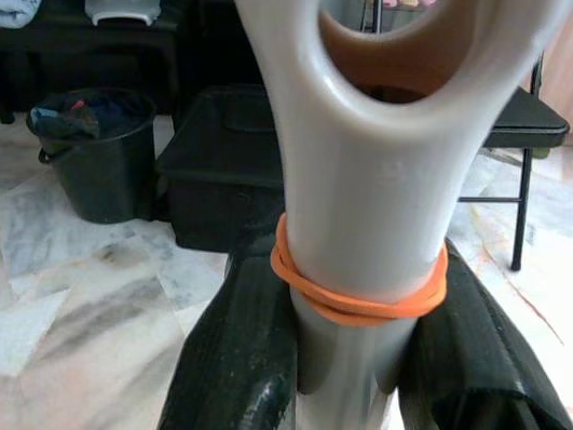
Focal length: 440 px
1. Along the viewing direction, how far away is the spot at pixel <558, 283>? [millimeters]
The depth is 1104 mm.
2. Could you estimate how far the spot at pixel <30, 306> is from the camera? [millimeters]
992 mm, roughly.
3. What distance separates the spot at pixel <103, 166> from the camera? [millimeters]
I'd say 1072 mm.
4. Need depth of the spot at pixel <307, 67> from the camera. [millimeters]
Roughly 66 mm.
